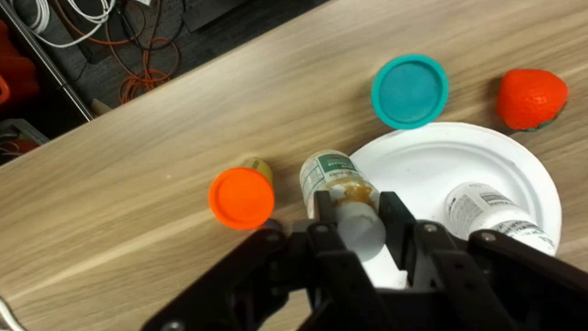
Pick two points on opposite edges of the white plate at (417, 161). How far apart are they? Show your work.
Actual size ≈ 17.4 cm
Edge pixels: (354, 153), (558, 195)
Size in the image = √((558 − 354)² + (195 − 153)²) = 208 px
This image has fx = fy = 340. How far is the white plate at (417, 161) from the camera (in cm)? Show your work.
Depth = focal length × actual size / size in the image = 340 × 17.4 / 208 = 28.4 cm
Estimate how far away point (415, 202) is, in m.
0.311
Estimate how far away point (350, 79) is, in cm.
28.0
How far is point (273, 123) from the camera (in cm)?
29.6
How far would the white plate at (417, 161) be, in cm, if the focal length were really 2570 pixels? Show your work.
Depth = focal length × actual size / size in the image = 2570 × 17.4 / 208 = 215.0 cm
